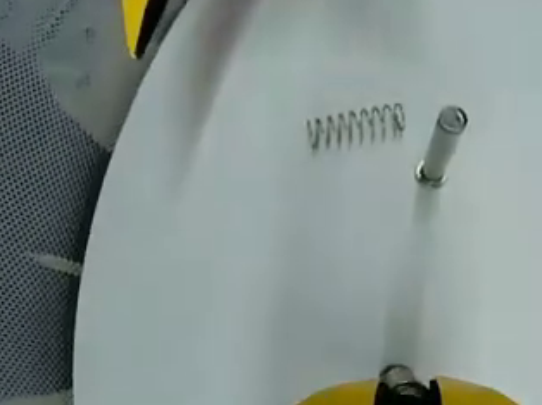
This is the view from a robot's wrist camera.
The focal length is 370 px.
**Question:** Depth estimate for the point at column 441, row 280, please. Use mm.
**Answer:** About 158 mm.

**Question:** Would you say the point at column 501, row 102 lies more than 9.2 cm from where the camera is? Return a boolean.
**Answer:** True

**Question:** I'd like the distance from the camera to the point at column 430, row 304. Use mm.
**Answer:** It's roughly 156 mm from the lens.

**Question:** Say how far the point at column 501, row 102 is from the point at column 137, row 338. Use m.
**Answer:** Looks like 0.254 m.

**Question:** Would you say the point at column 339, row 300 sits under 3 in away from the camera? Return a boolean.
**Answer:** False

